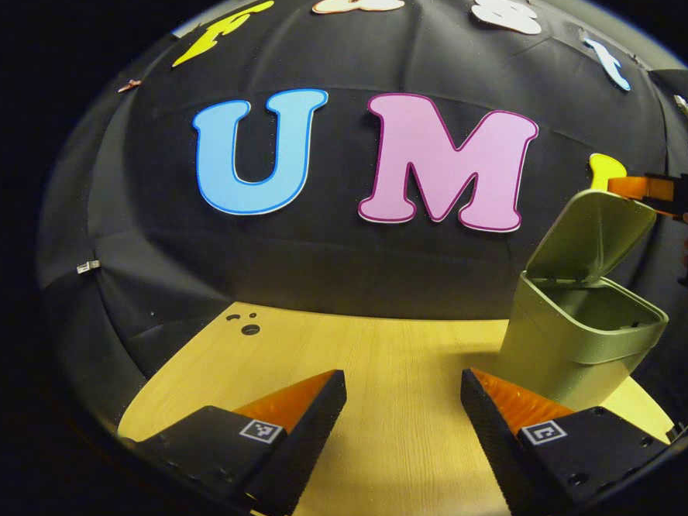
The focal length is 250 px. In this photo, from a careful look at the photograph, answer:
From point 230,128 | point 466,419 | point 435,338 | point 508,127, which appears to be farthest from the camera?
point 435,338

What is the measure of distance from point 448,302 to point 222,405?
566mm

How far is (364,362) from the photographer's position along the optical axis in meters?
0.49

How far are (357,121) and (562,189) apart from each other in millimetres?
470

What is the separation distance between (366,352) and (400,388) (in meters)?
0.13

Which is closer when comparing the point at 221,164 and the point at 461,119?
the point at 461,119

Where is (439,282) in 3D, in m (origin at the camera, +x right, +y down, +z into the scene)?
(0.216, 0.064, 0.531)

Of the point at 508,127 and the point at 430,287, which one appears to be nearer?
the point at 508,127

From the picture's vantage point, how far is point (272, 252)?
1.878ft

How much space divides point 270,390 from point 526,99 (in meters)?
0.86

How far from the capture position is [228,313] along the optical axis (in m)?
0.68

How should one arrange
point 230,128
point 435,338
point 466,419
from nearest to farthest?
point 466,419 → point 230,128 → point 435,338

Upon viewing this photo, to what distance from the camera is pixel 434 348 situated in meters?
0.51

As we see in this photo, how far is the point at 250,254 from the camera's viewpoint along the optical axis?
587 millimetres

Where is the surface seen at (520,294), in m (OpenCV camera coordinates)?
(0.257, 0.061, 0.295)

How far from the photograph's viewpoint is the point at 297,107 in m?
0.42

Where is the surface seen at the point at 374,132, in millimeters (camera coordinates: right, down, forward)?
(45, -274, 418)

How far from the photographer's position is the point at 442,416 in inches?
12.54

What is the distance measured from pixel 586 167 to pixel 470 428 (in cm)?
68.5

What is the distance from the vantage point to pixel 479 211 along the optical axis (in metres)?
0.43

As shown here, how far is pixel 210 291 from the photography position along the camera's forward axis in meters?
0.68

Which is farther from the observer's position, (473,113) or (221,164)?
(221,164)

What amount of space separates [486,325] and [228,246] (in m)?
0.71
